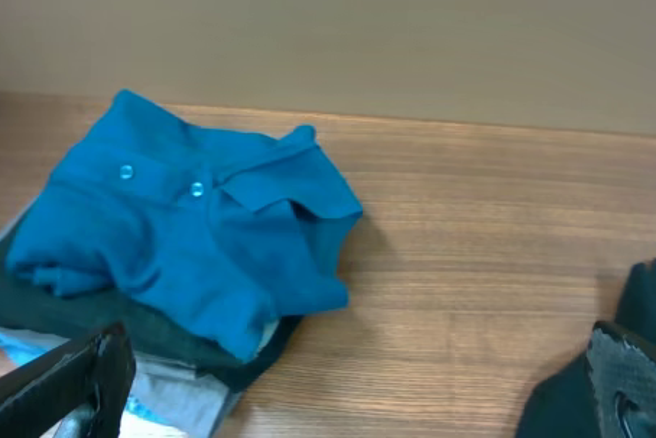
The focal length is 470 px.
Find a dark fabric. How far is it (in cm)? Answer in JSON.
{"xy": [2, 301], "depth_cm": 33.7}
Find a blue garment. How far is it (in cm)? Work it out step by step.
Location: (194, 214)
Edge pixels: (56, 166), (335, 263)
Size in the image = √((335 − 56)² + (263 − 166)²) = 295 px
True size ≈ 24.7 cm
Distance = focal length × true size ÷ size in the image = 470 × 24.7 ÷ 295 = 39.4 cm
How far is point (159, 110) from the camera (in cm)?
45.3
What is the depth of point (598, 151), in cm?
62.4
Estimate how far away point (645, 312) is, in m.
0.462
